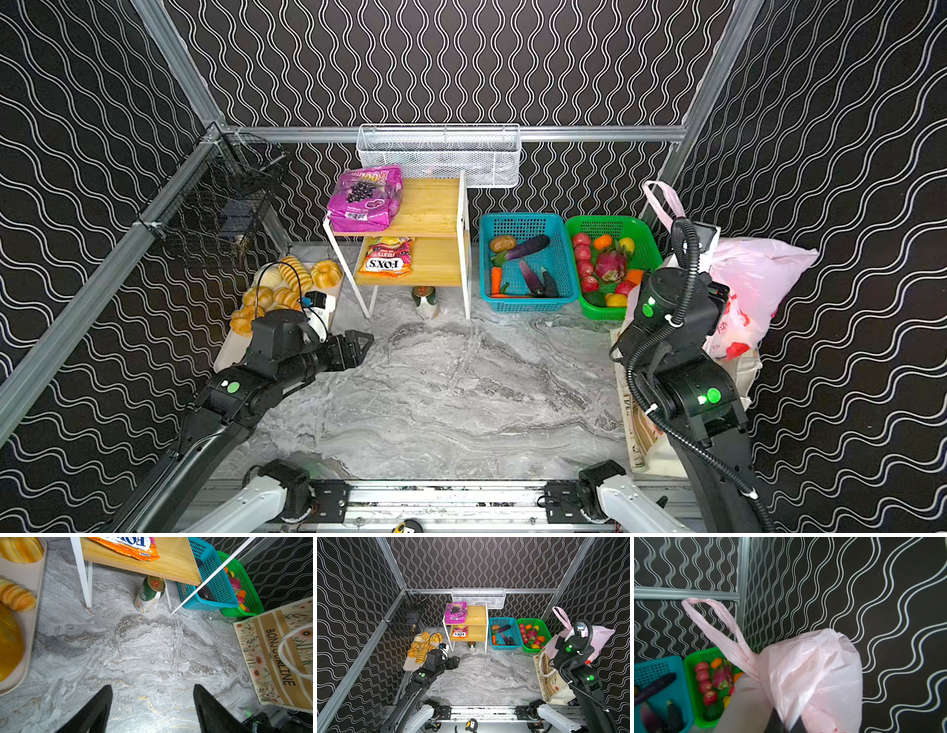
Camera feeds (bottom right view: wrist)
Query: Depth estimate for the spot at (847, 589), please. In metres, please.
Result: It's roughly 0.221m from the lens.
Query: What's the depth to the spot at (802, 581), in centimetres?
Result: Close to 30.3cm.
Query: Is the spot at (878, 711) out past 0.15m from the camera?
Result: Yes
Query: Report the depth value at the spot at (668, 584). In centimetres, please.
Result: The depth is 40.8cm.
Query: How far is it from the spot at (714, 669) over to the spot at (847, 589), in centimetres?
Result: They're about 68.7cm apart.
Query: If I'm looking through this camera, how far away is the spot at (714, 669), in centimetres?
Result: I'd say 59.3cm.
